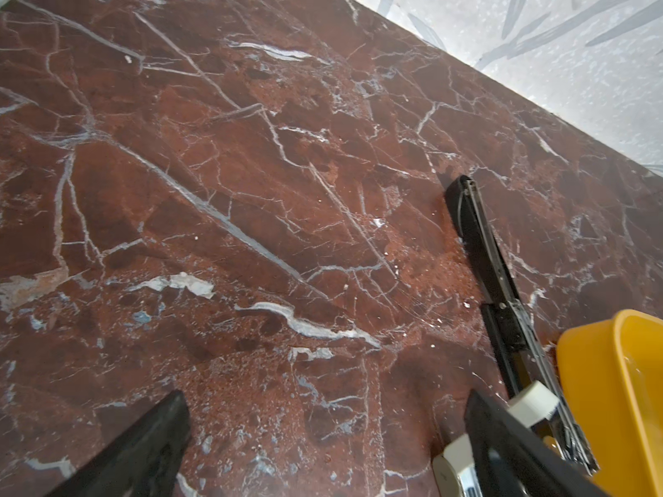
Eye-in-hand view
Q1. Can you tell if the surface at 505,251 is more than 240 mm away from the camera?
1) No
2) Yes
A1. 2)

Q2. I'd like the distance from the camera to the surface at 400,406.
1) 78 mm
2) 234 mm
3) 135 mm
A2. 2)

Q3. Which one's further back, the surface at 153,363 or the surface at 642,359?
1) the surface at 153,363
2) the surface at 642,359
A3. 2)

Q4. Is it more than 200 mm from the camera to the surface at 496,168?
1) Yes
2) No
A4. 1)

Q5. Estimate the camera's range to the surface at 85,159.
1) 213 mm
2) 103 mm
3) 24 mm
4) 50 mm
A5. 1)

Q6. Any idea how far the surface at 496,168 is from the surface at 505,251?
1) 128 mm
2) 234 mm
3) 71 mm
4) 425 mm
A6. 1)

